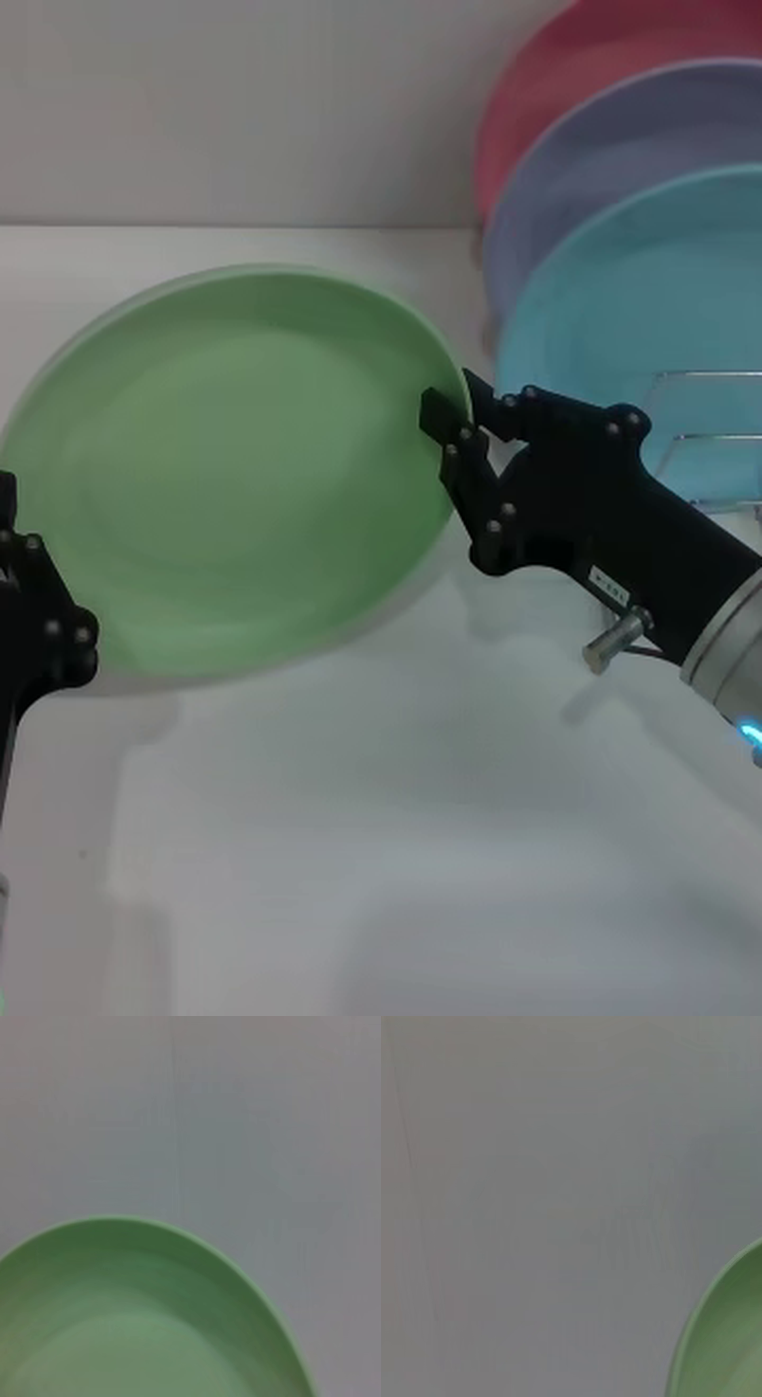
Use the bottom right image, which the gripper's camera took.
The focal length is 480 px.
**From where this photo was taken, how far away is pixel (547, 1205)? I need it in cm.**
48.4 cm

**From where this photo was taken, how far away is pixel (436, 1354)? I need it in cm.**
46.9 cm

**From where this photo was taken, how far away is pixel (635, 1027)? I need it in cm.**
49.8 cm

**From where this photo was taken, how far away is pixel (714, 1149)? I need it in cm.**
48.7 cm

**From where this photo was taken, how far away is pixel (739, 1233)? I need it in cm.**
48.0 cm

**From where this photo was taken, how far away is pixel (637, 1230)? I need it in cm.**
48.0 cm

